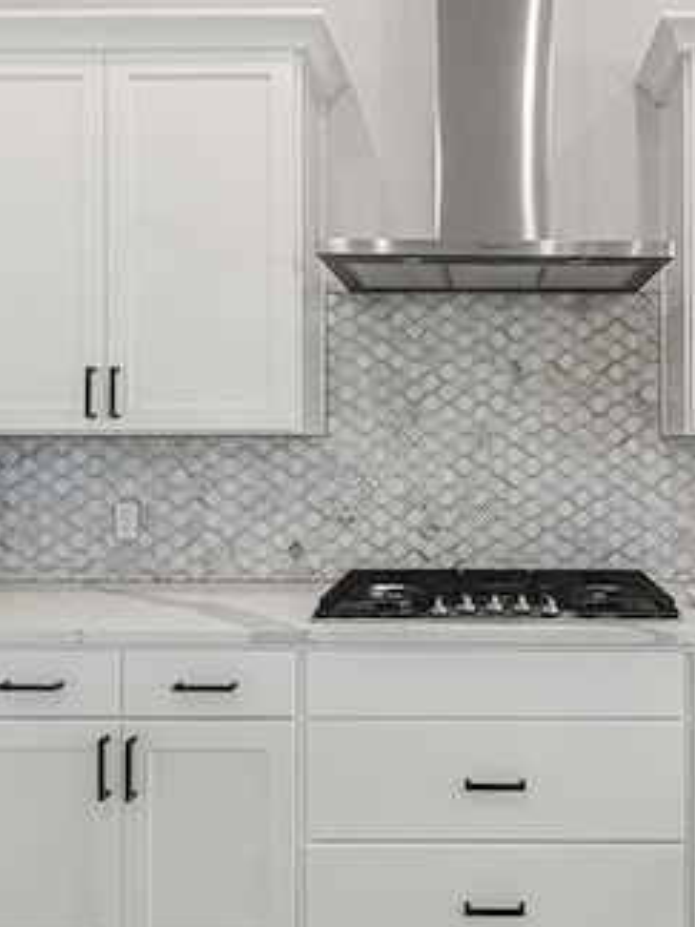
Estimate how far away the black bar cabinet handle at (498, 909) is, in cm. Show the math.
Opposite edges: (462, 909), (526, 910)
True span ≈ 14.3 cm
Apparent span = √((526 - 462)² + (910 - 909)²) = 64 px
Focal length ≈ 1180 px
Depth = focal length · true span / apparent span = 1180 · 14.3 / 64 = 263.7 cm
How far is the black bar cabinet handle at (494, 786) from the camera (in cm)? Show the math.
Opposite edges: (462, 785), (527, 785)
True span ≈ 14.4 cm
Apparent span = 527 - 462 = 65 px
Depth = focal length · true span / apparent span = 1180 · 14.4 / 65 = 261.4 cm
